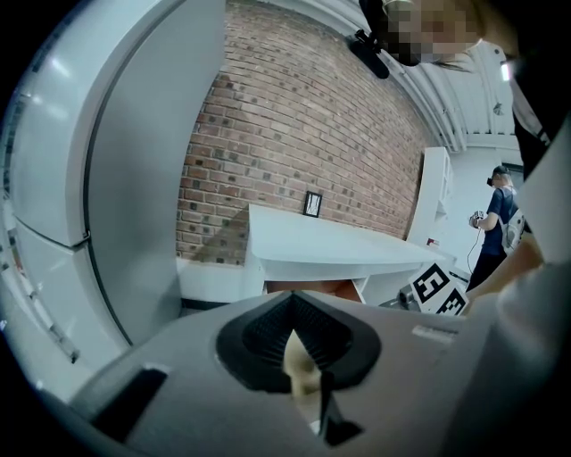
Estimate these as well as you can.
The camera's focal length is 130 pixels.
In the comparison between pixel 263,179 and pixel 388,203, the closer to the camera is pixel 263,179.
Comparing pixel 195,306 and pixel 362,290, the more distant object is pixel 195,306.
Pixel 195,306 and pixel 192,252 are 43 cm apart.
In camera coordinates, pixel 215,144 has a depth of 59 cm.
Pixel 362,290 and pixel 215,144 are 90 cm apart.
